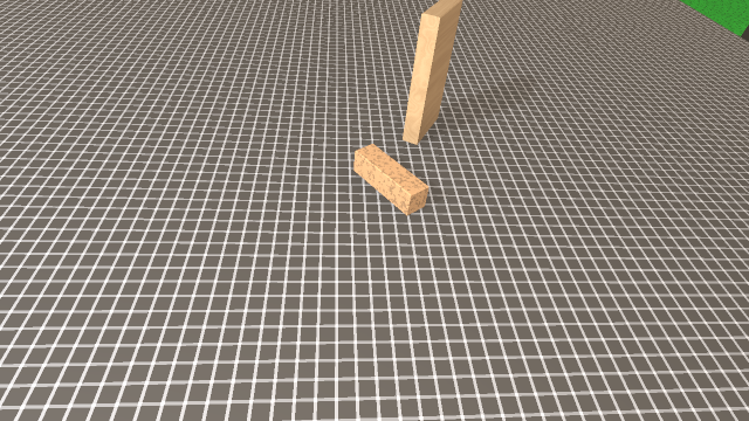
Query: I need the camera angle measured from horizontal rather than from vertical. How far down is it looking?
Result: 43°.
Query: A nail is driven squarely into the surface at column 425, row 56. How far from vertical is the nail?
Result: 90°.
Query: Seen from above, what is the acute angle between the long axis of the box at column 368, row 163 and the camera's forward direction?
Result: 44°.
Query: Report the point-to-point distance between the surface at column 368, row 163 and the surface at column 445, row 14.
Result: 14 cm.
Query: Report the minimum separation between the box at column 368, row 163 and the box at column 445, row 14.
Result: 5 cm.
